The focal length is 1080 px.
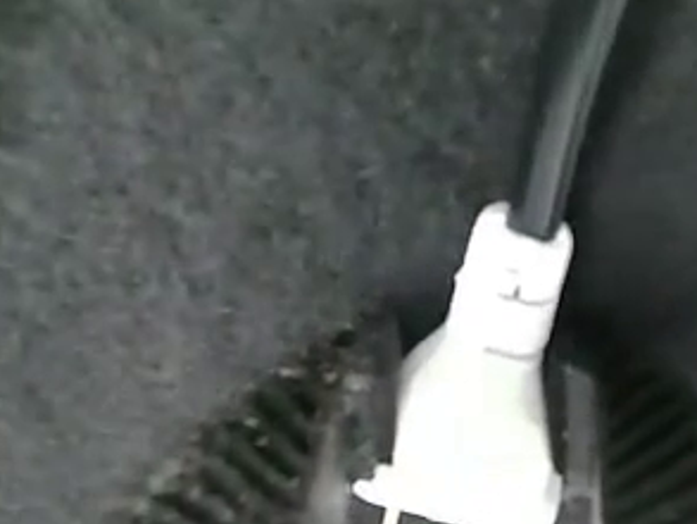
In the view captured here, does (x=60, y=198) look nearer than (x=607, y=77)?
No

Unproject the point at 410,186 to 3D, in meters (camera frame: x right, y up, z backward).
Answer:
(0.006, 0.007, -0.106)

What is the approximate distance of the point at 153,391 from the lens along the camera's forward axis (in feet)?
0.45

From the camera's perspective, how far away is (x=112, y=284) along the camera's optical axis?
0.12 metres

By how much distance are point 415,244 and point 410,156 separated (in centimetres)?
1.1

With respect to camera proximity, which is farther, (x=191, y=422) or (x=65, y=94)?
(x=191, y=422)

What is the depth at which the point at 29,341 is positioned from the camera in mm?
136

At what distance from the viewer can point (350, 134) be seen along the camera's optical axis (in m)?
0.10

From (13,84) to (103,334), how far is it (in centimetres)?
3.4

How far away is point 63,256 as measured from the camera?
124mm

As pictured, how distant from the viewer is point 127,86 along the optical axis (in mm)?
106

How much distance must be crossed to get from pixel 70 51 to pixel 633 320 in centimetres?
6.2

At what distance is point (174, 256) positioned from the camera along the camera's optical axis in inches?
4.73

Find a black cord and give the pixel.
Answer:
[467, 453]

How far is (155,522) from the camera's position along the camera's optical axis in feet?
0.33

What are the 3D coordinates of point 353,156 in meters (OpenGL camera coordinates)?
(0.000, 0.010, -0.105)

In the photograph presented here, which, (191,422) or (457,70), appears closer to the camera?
(457,70)
